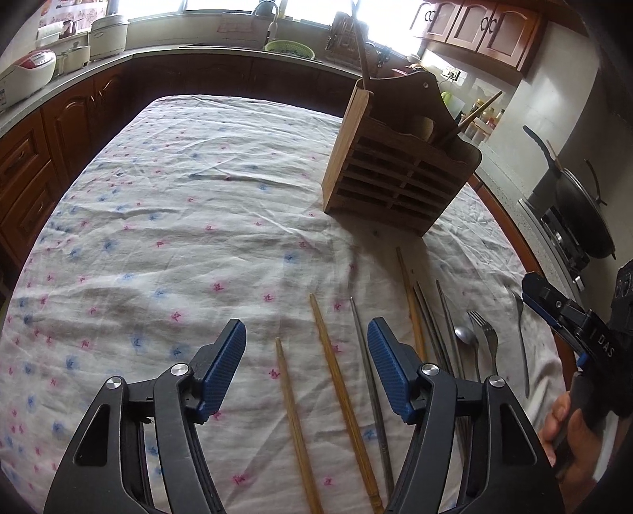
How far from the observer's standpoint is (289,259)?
0.693ft

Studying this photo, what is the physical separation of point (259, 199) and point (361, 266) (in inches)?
4.90

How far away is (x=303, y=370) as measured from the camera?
0.16 meters

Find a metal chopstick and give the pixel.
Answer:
(368, 364)

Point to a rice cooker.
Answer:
(28,71)

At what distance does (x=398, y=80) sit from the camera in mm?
195

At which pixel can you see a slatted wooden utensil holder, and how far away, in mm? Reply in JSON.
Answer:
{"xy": [396, 166], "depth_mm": 219}

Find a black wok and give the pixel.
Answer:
(582, 214)

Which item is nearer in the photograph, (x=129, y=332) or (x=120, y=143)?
(x=129, y=332)

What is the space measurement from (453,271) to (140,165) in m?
0.41

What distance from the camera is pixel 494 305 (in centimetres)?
25.8

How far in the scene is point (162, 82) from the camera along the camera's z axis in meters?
0.90

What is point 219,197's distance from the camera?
0.776 ft

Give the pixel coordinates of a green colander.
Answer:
(289, 48)

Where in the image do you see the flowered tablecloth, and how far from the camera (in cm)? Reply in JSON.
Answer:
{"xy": [178, 198], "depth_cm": 22.0}

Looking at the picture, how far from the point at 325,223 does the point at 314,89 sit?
121.5cm

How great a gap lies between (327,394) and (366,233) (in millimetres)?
173

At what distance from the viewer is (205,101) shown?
1.289ft

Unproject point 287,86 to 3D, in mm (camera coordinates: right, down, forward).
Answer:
(-89, -923, 1066)

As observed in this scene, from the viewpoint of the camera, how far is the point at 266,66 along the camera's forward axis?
3.134 feet

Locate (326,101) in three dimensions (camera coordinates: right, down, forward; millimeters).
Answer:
(121, -877, 1152)

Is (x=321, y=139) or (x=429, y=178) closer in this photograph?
(x=429, y=178)

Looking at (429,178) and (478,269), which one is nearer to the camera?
(429,178)
